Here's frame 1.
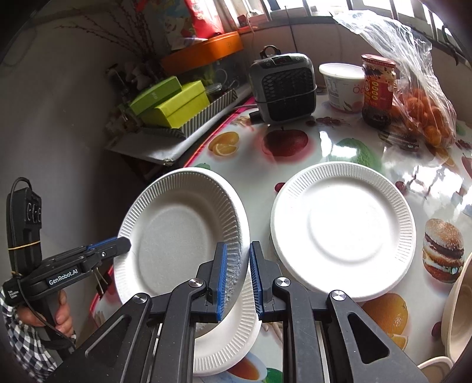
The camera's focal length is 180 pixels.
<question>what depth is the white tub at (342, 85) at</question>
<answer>252 millimetres</answer>
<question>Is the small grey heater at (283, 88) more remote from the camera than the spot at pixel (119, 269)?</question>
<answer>yes</answer>
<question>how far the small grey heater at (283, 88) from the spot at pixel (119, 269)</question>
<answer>359 millimetres</answer>
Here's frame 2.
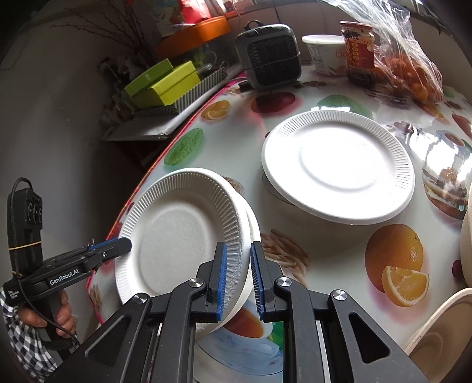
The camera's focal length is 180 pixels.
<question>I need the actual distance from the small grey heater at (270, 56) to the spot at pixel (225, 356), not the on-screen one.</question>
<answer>426 millimetres</answer>
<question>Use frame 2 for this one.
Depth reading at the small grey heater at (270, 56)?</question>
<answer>249 millimetres</answer>
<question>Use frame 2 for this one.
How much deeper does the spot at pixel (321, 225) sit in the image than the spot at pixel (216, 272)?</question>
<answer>62 millimetres</answer>
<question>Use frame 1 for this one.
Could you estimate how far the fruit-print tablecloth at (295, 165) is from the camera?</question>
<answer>255 millimetres</answer>
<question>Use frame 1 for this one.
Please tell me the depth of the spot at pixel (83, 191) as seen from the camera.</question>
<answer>750 millimetres</answer>
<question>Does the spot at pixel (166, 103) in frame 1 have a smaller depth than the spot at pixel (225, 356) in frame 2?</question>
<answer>no</answer>
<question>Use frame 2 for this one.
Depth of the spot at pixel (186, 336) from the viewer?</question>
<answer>49 millimetres</answer>
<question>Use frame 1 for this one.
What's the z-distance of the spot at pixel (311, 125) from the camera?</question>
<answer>303 millimetres</answer>
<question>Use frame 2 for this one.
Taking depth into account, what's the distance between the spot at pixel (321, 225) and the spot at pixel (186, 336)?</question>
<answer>140 millimetres</answer>
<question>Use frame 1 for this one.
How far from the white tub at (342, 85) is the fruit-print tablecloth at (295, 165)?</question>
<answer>206 millimetres</answer>
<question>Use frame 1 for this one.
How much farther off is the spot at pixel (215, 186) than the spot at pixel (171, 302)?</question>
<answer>96 millimetres</answer>
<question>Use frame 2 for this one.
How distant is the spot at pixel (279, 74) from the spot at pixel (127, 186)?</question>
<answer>1055 millimetres</answer>
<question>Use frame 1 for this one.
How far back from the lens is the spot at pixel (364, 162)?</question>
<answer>214 millimetres</answer>
